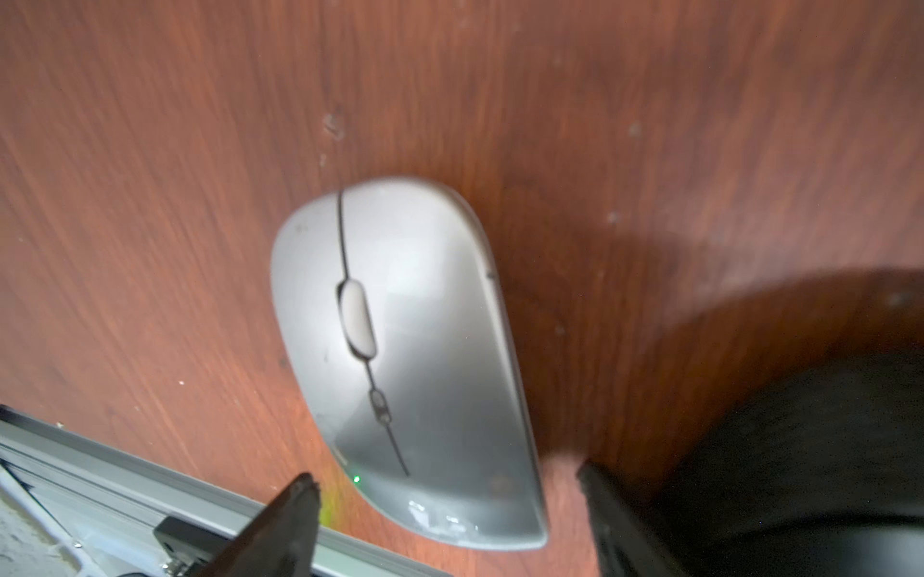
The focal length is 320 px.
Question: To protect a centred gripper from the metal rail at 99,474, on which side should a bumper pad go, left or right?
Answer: left

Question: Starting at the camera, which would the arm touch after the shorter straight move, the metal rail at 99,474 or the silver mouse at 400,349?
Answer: the silver mouse

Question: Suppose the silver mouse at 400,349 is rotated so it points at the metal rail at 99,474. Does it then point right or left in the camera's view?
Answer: left

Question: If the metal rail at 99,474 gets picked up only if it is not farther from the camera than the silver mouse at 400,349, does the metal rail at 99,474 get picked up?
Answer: no

